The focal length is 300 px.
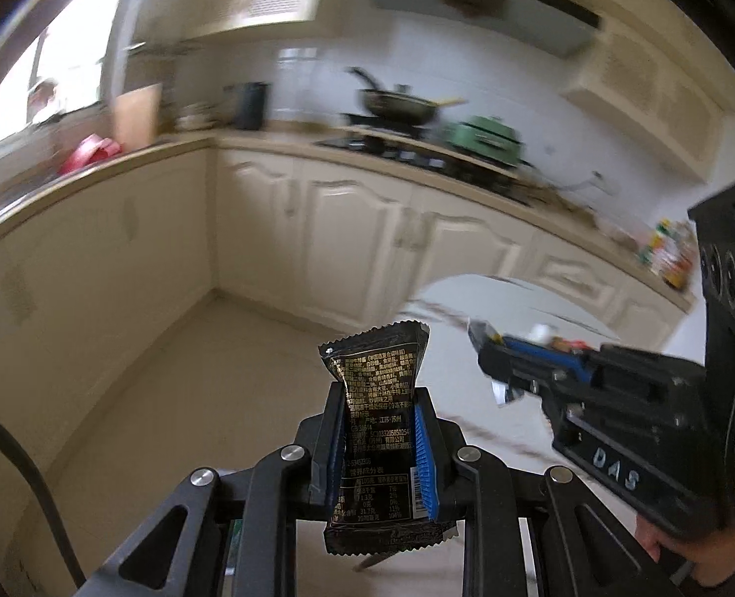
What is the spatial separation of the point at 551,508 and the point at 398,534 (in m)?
0.051

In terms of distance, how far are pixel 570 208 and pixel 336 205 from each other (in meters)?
1.113

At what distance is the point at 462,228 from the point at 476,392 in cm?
74.9

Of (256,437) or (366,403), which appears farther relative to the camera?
(256,437)

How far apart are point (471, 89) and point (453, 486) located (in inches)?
61.84

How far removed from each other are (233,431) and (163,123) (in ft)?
5.050

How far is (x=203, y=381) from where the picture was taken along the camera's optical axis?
3.335 feet

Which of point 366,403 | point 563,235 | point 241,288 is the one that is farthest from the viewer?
point 241,288

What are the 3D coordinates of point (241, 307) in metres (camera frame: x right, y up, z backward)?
(-0.595, -0.036, -1.403)

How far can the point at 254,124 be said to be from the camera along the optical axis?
121.3 cm

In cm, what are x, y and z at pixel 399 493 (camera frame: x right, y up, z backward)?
(1.0, -6.3, -8.7)

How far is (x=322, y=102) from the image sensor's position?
1395mm

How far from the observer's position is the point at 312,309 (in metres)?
1.333

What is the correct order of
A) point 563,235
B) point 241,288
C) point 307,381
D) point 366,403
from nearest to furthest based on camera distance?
1. point 366,403
2. point 563,235
3. point 307,381
4. point 241,288

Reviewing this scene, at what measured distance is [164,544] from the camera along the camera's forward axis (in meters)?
0.041

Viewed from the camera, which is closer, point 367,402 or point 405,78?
point 367,402

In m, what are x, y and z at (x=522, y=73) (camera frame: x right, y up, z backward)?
(0.700, 1.058, -1.038)

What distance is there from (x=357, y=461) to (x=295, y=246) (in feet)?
3.804

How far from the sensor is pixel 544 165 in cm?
122.3

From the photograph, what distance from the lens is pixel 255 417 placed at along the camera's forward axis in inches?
37.66

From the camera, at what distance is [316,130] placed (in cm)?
137.8

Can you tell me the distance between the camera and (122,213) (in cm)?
71.2
